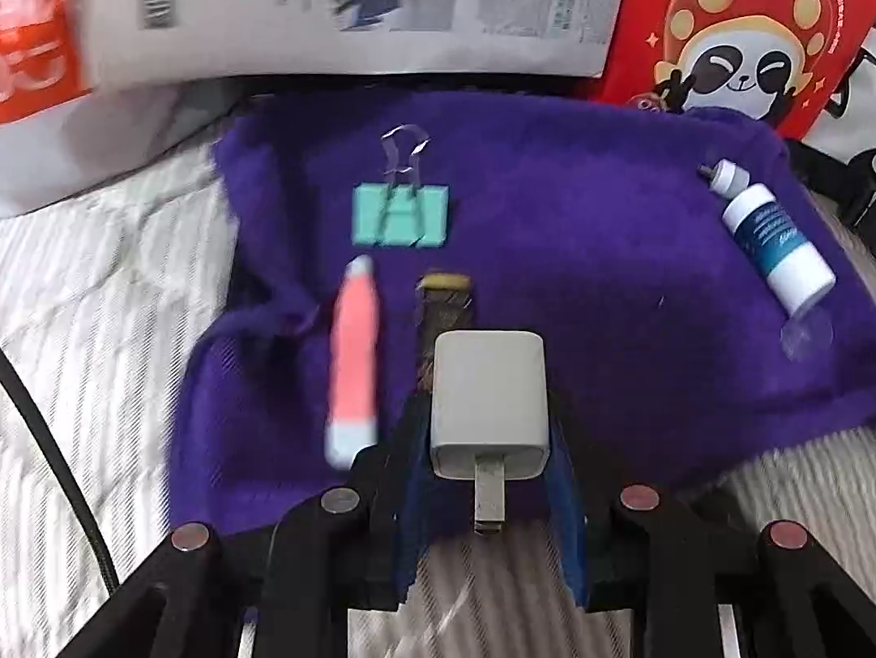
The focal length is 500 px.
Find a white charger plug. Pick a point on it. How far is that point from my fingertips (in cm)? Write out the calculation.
Where the fingertips would meet: at (483, 406), depth ≈ 13.1 cm
White charger plug: at (492, 382), depth ≈ 10.7 cm
Forward = object depth - fingertip depth = 10.7 - 13.1 = -2.4 cm
Right of the fingertips ≈ 0.2 cm
Down from the fingertips ≈ -1.2 cm
Distance = sqrt(forward^2 + right^2 + down^2) = sqrt((-2.4)^2 + 0.2^2 + (-1.2)^2) = 2.7 cm
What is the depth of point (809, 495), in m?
0.188
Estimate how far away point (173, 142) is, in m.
0.248
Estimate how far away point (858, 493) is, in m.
0.190
